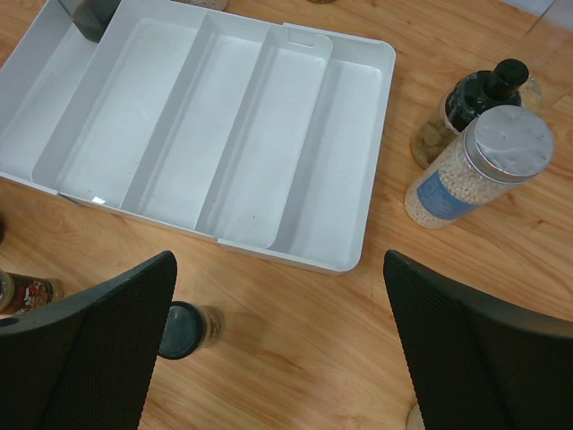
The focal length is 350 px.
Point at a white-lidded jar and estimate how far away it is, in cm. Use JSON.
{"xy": [506, 145], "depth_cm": 24.0}
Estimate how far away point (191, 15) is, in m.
0.426
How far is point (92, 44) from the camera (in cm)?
44.4
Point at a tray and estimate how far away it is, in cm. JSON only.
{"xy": [227, 129], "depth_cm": 40.6}
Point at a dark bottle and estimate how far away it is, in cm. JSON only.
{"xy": [92, 15], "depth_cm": 40.8}
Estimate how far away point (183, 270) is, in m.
0.366
